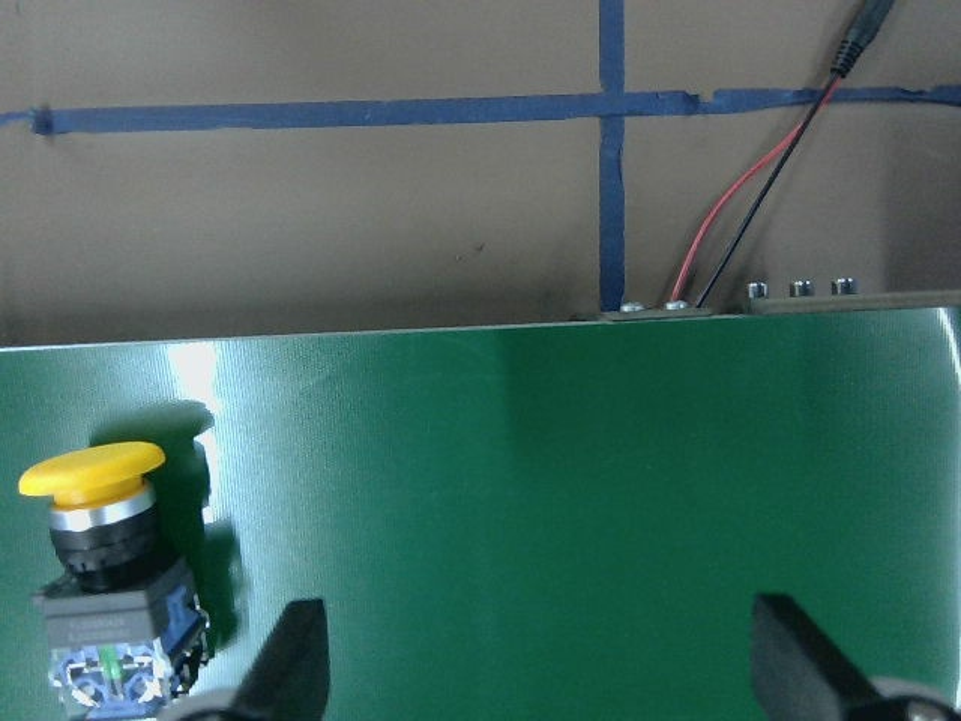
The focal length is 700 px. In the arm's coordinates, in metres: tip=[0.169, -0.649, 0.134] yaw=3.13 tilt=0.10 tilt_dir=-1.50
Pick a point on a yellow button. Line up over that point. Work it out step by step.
Yellow button: pixel (95, 476)
Spot straight below the gripper: (522, 533)
Error right in the picture ~ -0.130 m
Error up in the picture ~ 0.024 m
Picture right, in the arm's axes = (cos(yaw), sin(yaw)) = (cos(3.13), sin(3.13)) = (-1.000, 0.012)
Picture up, in the arm's axes = (-sin(yaw), cos(yaw)) = (-0.012, -1.000)
Move = error right * picture right + error up * picture up = -0.130 * (-1.000, 0.012) + 0.024 * (-0.012, -1.000) = (0.130, -0.026) m
Goal = tip + move = (0.169, -0.649) + (0.130, -0.026) = (0.299, -0.675) m
Distance to move = sqrt(0.130**2 + (-0.026)**2) = 0.133 m
Lined up before moving (within 0.02 m)? 0.133 >= 0.02, so no
